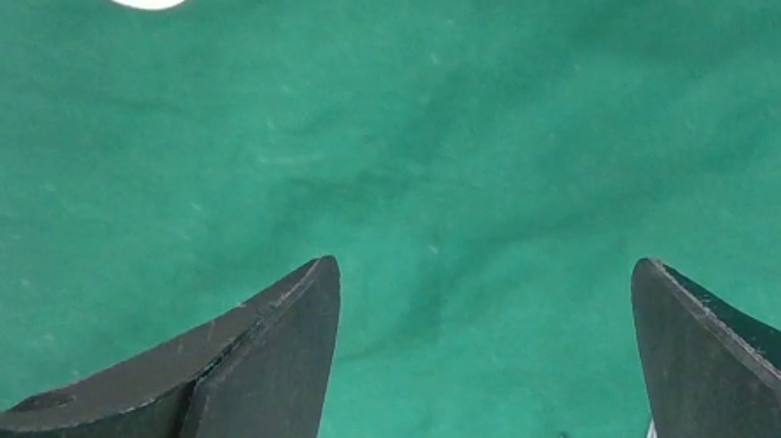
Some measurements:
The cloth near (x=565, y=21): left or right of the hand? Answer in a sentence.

The cloth near (x=565, y=21) is positioned to the gripper's right.

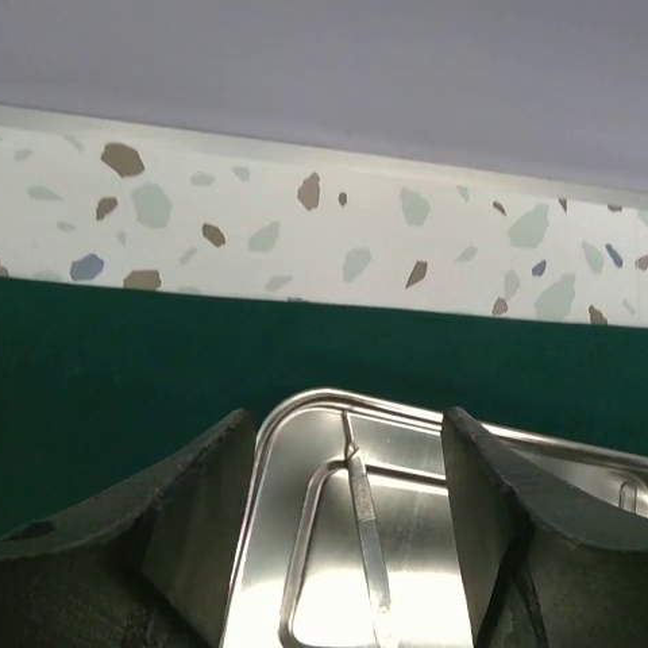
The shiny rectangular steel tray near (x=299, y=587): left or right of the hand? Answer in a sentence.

The shiny rectangular steel tray near (x=299, y=587) is positioned to the gripper's left.

